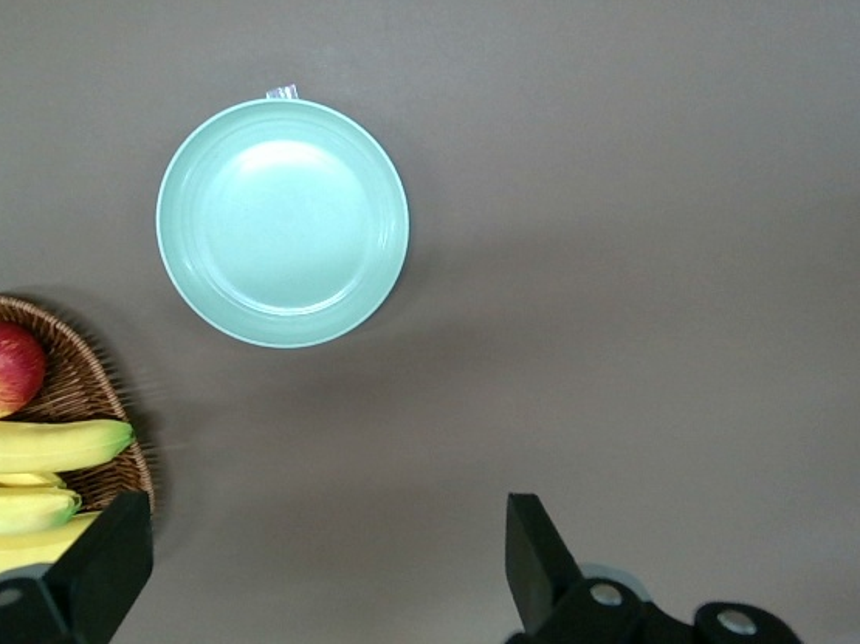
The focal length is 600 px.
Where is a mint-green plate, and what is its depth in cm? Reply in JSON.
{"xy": [282, 211], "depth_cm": 48.7}
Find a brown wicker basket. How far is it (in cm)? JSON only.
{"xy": [76, 392], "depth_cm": 51.1}
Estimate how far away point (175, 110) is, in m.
0.476
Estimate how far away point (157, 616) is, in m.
0.568
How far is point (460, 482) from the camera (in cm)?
54.2
